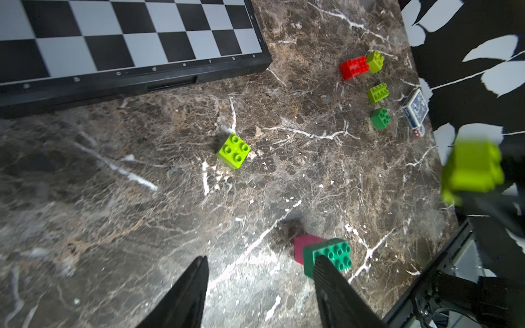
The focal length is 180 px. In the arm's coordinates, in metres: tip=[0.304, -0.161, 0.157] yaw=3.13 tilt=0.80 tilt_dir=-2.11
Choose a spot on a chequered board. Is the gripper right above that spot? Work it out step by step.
Chequered board: at (61, 38)
Spot straight below the gripper: (202, 227)
Error right in the picture ≈ -0.136 m
Error up in the picture ≈ 0.158 m
Picture right, in the arm's axes = (cos(yaw), sin(yaw)) = (cos(3.13), sin(3.13)) = (-1.000, 0.012)
Picture up, in the arm's axes = (-sin(yaw), cos(yaw)) = (-0.012, -1.000)
Move = error right × picture right + error up × picture up = -0.136 × (-1.000, 0.012) + 0.158 × (-0.012, -1.000) = (0.134, -0.160) m
Target = tip + move = (0.304, -0.161) + (0.134, -0.160) = (0.438, -0.321) m
Distance to move = √(0.134² + (-0.160)²) = 0.209 m
Lined up (within 0.02 m)? 0.209 ≥ 0.02, so no
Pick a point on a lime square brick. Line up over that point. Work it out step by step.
Lime square brick: at (234, 151)
Spot straight below the gripper: (202, 227)
Error right in the picture ≈ 0.029 m
Error up in the picture ≈ 0.085 m
Picture right, in the arm's axes = (cos(yaw), sin(yaw)) = (cos(3.13), sin(3.13)) = (-1.000, 0.012)
Picture up, in the arm's axes = (-sin(yaw), cos(yaw)) = (-0.012, -1.000)
Move = error right × picture right + error up × picture up = 0.029 × (-1.000, 0.012) + 0.085 × (-0.012, -1.000) = (-0.030, -0.085) m
Target = tip + move = (0.304, -0.161) + (-0.030, -0.085) = (0.274, -0.246) m
Distance to move = √((-0.030)² + (-0.085)²) = 0.090 m
Lined up to begin with (within 0.02 m)? 0.090 ≥ 0.02, so no
